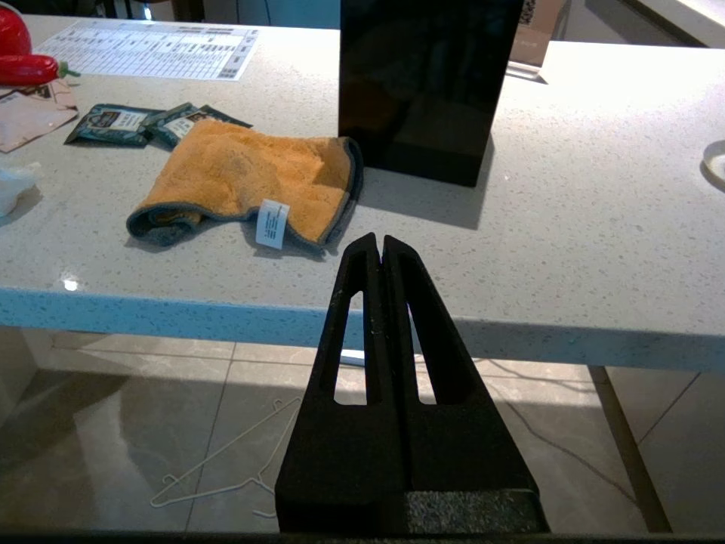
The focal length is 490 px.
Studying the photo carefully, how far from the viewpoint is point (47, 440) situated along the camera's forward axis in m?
1.18

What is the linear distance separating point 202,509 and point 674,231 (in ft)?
3.57

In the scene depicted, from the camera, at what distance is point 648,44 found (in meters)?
1.15

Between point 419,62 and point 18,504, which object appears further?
point 18,504

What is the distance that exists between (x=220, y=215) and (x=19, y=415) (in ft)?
4.01

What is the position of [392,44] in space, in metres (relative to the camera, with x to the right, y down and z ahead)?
(0.023, -0.184, 0.398)

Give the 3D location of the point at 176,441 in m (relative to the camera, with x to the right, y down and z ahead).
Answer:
(-0.472, 0.429, 1.200)

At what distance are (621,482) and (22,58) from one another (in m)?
1.42

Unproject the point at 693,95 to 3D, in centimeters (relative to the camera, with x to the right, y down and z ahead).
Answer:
(42.1, -22.5, 64.3)

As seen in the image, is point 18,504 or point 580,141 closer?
point 580,141

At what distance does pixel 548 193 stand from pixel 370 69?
197mm

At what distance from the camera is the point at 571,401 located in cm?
133.4

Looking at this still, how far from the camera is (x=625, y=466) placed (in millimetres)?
1218

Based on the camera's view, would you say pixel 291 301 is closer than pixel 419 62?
Yes

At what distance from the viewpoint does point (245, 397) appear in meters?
1.29

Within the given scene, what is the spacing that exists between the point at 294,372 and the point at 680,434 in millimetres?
915

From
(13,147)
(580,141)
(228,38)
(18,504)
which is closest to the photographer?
(13,147)

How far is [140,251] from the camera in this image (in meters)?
0.36

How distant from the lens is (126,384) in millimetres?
1300

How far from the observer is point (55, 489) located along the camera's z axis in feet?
3.61

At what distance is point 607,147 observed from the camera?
0.53m

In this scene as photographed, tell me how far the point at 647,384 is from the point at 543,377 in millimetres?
267

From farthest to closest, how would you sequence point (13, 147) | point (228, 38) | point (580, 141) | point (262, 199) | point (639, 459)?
point (639, 459) → point (228, 38) → point (580, 141) → point (13, 147) → point (262, 199)
